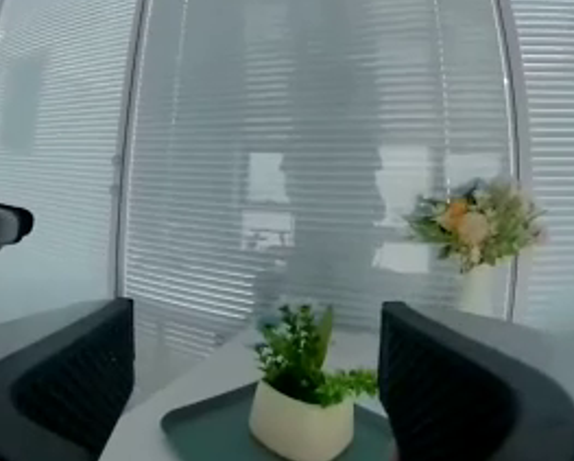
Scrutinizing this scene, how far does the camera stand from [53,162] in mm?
1044

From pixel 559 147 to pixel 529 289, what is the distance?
1.084 ft

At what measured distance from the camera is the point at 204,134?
2.859ft

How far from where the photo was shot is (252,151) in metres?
0.84

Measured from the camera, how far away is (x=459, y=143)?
710 mm

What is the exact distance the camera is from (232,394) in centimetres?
49.0

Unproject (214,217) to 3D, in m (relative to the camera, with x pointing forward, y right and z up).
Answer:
(0.891, -0.195, 0.031)

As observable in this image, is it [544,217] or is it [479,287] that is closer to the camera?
[479,287]

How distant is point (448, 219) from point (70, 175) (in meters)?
1.15

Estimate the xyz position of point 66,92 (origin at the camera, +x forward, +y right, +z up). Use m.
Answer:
(0.999, -0.825, 0.471)

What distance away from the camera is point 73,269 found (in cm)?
106.0

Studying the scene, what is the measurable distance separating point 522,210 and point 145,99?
3.314 feet

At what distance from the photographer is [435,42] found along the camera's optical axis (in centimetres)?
68.5

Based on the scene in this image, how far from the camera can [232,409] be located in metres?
0.47

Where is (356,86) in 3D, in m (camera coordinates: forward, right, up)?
(0.752, 0.178, 0.347)

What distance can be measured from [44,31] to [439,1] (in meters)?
1.50

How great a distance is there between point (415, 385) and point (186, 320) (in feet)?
3.13

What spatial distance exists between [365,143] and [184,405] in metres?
0.64

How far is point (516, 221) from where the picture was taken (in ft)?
1.70

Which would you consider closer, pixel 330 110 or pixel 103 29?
pixel 330 110

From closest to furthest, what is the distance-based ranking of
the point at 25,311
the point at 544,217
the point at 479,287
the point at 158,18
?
the point at 479,287, the point at 544,217, the point at 158,18, the point at 25,311

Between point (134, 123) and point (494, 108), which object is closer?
point (494, 108)

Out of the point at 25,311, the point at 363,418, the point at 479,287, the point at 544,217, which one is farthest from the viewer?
the point at 25,311
